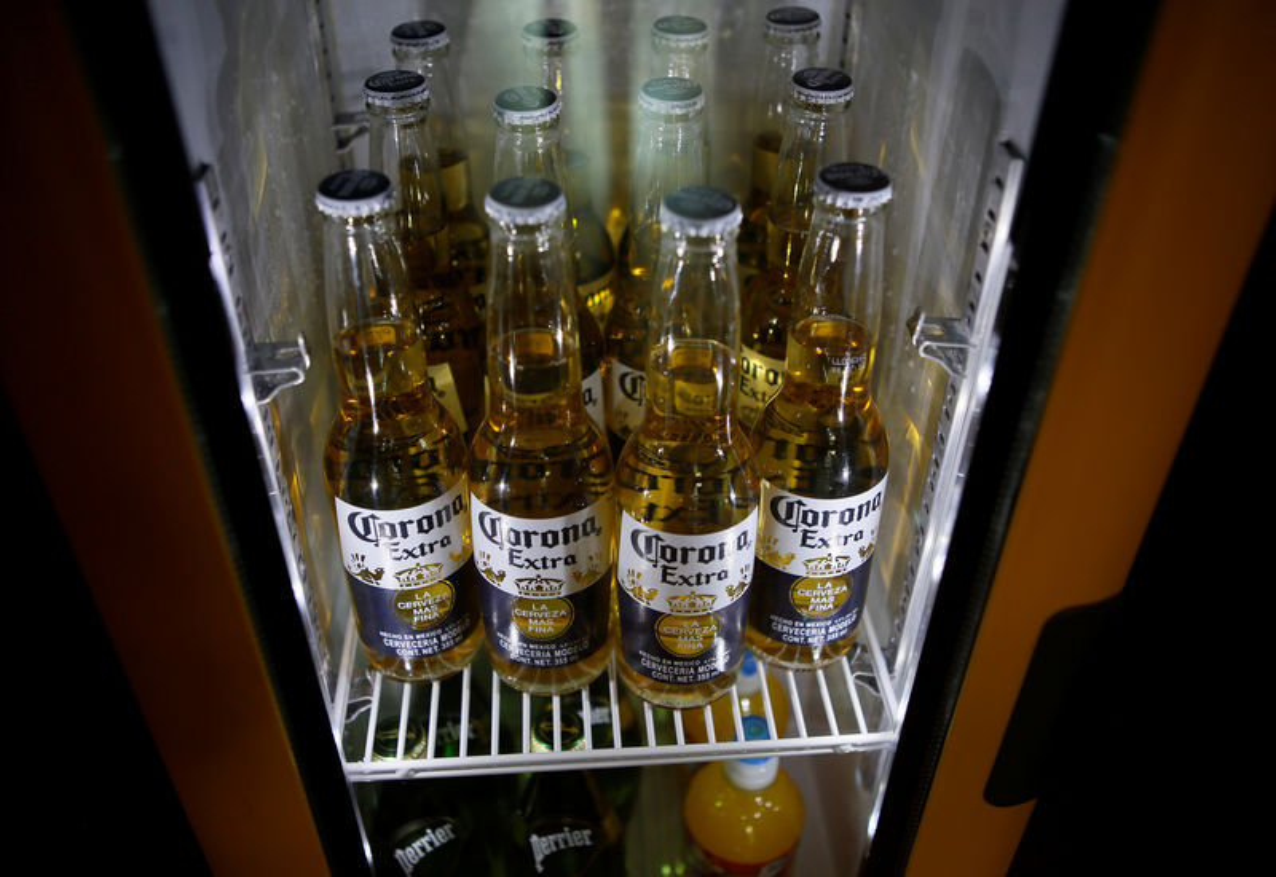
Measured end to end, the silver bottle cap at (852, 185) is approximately 2.9 cm.
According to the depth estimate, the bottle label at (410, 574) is 65.3 cm from the camera.
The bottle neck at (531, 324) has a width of 3.4 cm.
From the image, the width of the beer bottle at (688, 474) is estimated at 5.7 cm.
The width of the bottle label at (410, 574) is 6.3 cm.
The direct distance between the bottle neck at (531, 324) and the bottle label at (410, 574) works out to 12.1 cm.
